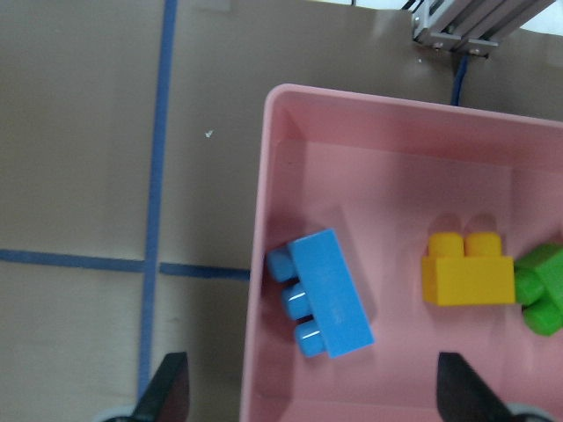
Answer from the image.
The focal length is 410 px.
In the real scene, the spot at (292, 54) and the spot at (233, 84) are separated by 0.056 meters, point to point.
Going straight from the spot at (224, 76) to the spot at (280, 44) covers 0.054 meters.
The spot at (422, 173) lies at roughly 0.352 meters from the camera.
Straight-line distance, the spot at (305, 309) to the spot at (486, 141): 0.184 meters.
The spot at (486, 141) appears at a camera distance of 0.299 meters.
